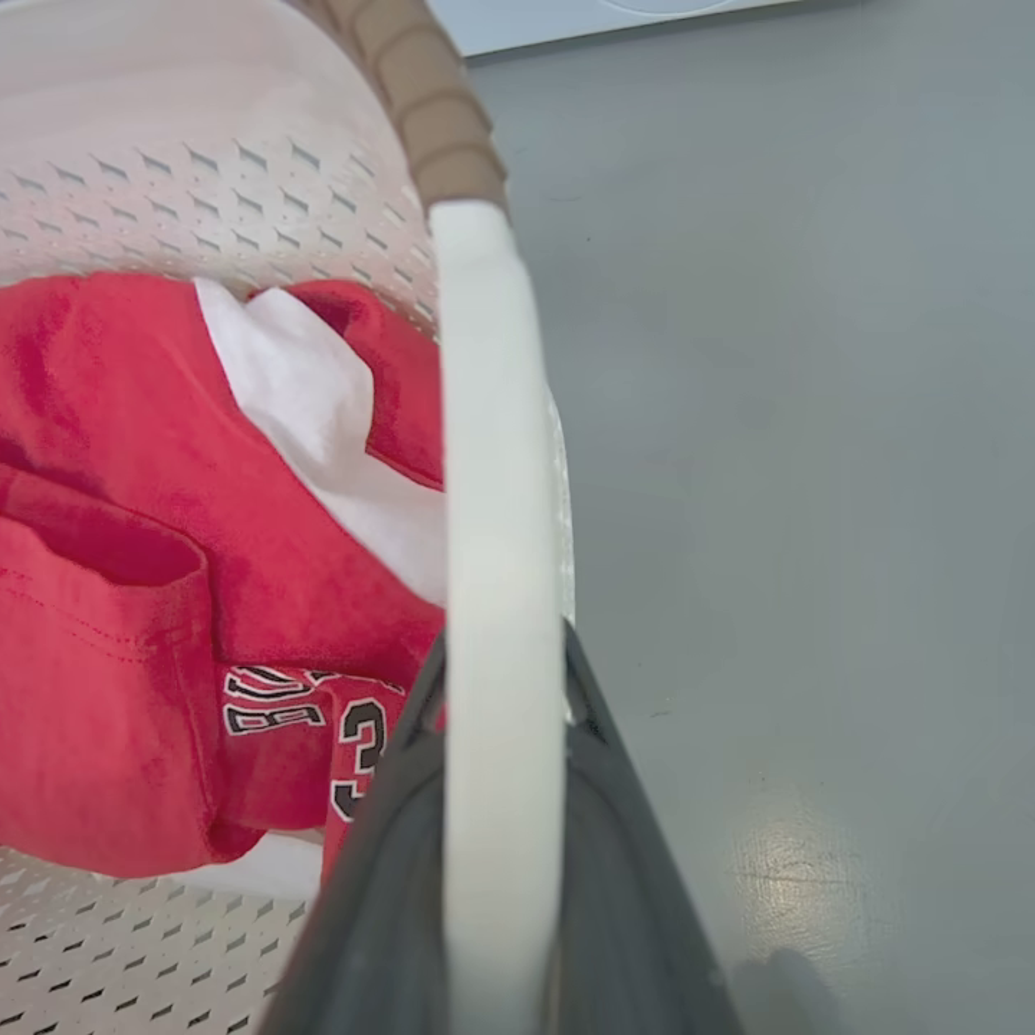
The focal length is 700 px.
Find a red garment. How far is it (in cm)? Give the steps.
Location: (112, 720)
Endpoints: (121, 275), (162, 871)
Span in the image = sqrt((162 - 121)^2 + (871 - 275)^2) = 597 px
Actual span: about 15.5 cm
Distance from the camera = focal length * actual span / span in the image = 700 * 15.5 / 597 = 18.2 cm
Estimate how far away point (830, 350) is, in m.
0.23
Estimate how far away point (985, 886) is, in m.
0.20
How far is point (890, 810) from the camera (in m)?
0.21
